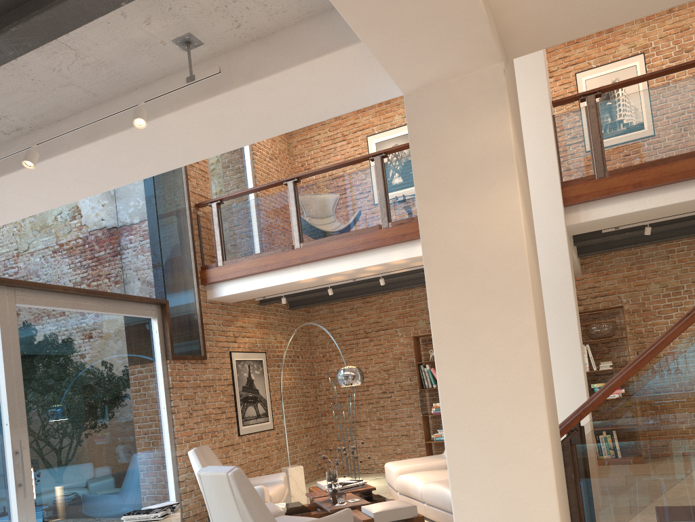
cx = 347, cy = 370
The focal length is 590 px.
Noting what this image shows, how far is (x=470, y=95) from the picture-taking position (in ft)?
8.37

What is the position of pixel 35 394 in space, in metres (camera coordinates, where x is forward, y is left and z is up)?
(5.51, 2.90, -0.21)

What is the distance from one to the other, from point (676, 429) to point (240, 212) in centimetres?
616

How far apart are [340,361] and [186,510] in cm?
414

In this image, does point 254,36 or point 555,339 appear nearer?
point 254,36

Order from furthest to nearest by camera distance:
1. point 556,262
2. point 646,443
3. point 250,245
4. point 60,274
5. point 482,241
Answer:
point 250,245
point 60,274
point 556,262
point 646,443
point 482,241

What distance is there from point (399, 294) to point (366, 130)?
2.85 m

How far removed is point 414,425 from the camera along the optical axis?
32.0 ft

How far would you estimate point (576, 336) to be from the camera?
5.87 m

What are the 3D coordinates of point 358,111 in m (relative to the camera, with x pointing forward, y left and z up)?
(10.08, -0.18, 4.43)

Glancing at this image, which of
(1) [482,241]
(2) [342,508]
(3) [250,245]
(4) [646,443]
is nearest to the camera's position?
(1) [482,241]

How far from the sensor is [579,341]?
19.2 ft

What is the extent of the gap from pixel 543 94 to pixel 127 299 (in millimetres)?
4863

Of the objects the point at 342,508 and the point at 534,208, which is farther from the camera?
the point at 534,208

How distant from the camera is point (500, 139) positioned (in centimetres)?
250

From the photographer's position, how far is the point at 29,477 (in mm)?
5285

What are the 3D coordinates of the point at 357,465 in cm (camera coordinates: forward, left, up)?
(1018, -17, -162)

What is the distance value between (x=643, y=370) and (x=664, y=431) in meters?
6.28

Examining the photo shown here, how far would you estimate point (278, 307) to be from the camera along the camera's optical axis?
958cm

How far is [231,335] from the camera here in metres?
8.30

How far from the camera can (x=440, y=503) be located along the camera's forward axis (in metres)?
5.68

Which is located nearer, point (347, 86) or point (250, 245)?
point (347, 86)

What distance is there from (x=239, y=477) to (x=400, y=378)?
5.91 m
